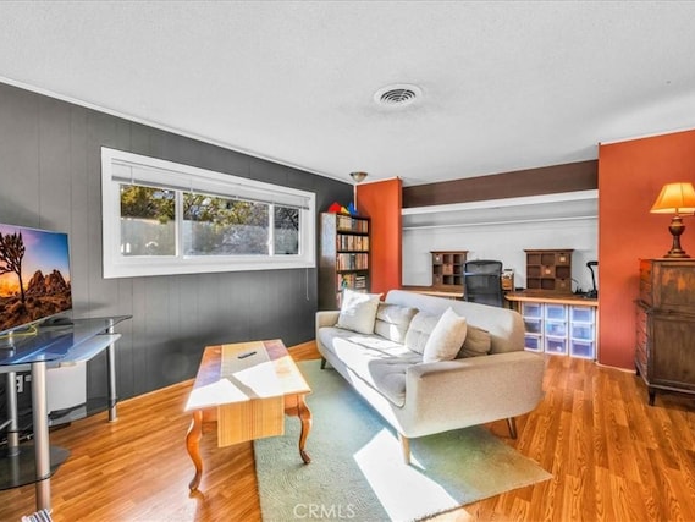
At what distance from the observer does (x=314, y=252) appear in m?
4.59

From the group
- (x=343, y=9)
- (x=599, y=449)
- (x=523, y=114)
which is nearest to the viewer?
(x=343, y=9)

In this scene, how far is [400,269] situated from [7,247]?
13.2 ft

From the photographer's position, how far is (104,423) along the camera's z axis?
2.42 metres

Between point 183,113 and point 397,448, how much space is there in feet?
9.54

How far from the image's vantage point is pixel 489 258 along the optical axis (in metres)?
4.88

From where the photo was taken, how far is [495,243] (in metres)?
4.85

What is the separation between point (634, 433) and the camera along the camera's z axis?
7.29 feet

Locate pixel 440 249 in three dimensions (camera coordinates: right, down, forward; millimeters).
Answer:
(1446, -171, 5266)

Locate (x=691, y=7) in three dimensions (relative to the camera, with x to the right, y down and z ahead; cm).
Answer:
(159, -117, 156)

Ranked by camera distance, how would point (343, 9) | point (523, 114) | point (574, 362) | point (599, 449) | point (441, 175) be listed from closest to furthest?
1. point (343, 9)
2. point (599, 449)
3. point (523, 114)
4. point (574, 362)
5. point (441, 175)

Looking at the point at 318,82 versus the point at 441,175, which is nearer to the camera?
the point at 318,82

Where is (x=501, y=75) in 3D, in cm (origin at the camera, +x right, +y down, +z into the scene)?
(97, -117, 214)

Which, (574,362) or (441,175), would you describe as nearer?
(574,362)

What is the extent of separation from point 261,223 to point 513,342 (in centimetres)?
297

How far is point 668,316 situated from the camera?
2.58 metres

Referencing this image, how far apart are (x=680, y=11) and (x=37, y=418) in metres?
3.53

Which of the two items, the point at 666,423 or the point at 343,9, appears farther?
the point at 666,423

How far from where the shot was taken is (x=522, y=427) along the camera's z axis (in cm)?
233

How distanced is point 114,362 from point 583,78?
12.5 ft

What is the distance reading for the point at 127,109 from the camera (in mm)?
2647

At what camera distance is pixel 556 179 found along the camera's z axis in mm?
4173

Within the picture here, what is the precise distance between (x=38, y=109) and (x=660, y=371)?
4938mm
